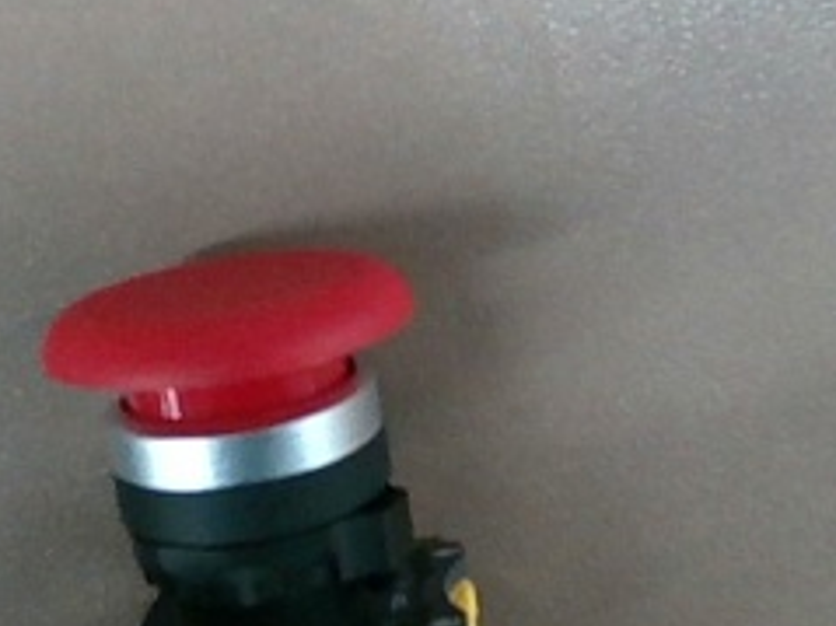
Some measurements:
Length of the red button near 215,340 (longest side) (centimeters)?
3.7 cm
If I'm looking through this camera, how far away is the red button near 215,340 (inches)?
5.3 in
